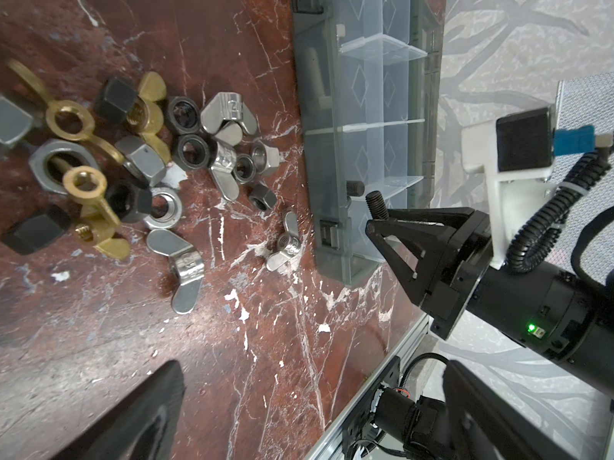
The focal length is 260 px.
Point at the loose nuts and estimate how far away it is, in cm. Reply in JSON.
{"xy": [139, 159], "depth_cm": 13.5}
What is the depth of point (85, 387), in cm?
14.8
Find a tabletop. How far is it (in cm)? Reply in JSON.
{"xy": [68, 338], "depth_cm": 13.9}
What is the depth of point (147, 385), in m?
0.08
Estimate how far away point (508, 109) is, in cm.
53.3
